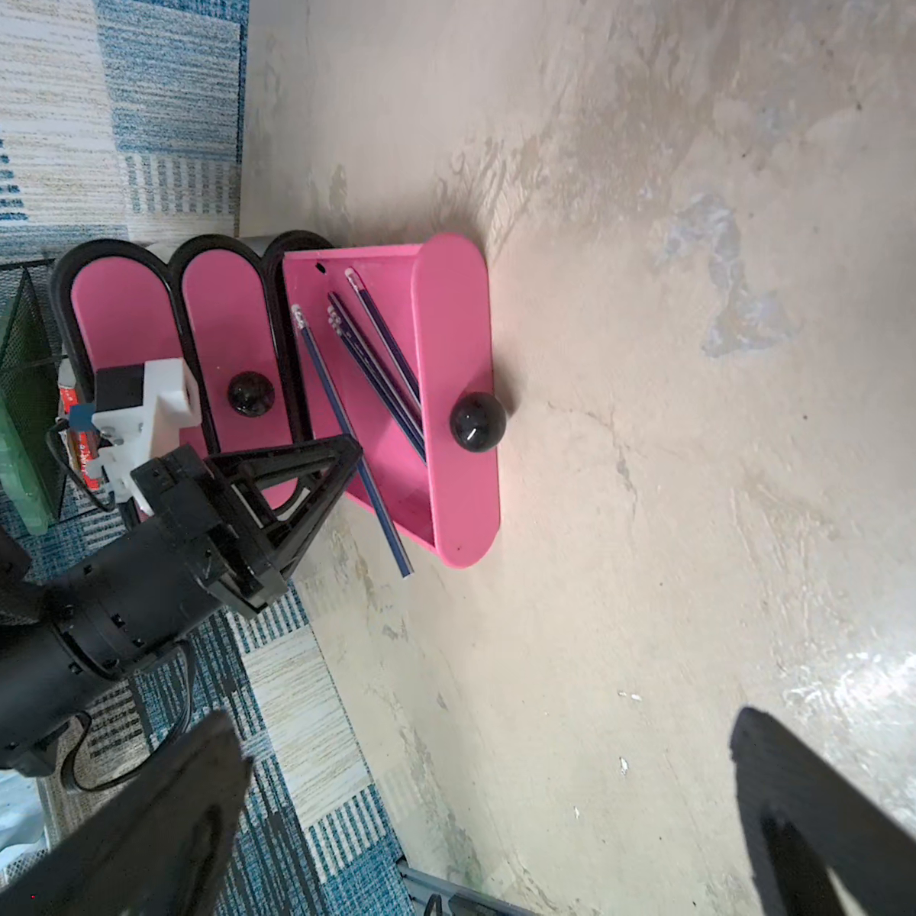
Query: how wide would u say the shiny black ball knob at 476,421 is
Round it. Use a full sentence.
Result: The shiny black ball knob at 476,421 is approximately 3 centimetres in width.
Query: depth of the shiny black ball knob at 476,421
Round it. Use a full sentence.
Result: The z-distance from the camera to the shiny black ball knob at 476,421 is 27 centimetres.
